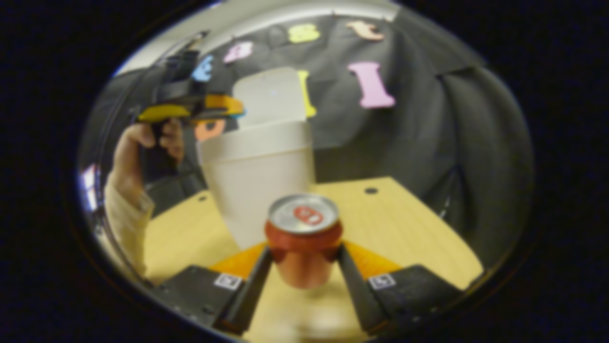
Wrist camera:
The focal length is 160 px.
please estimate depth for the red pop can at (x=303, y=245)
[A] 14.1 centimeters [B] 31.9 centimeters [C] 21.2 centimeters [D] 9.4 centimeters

D

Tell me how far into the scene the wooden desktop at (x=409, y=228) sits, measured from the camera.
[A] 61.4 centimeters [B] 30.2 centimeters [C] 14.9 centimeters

B

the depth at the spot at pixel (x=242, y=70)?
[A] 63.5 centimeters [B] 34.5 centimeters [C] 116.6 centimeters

A

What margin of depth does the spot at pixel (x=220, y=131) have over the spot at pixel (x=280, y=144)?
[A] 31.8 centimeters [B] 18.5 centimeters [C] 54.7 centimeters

C

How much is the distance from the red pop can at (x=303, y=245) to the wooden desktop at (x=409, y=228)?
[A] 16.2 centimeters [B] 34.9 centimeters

B

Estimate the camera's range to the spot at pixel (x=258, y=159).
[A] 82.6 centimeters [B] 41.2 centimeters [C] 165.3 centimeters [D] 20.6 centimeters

D

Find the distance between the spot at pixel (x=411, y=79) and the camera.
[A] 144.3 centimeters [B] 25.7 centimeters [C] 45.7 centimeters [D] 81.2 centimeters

C

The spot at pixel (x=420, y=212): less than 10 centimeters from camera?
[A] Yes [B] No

B

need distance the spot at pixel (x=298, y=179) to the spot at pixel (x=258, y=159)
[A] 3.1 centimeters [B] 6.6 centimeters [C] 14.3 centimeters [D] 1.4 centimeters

B

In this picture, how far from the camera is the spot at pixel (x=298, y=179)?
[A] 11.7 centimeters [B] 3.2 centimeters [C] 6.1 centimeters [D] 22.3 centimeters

D

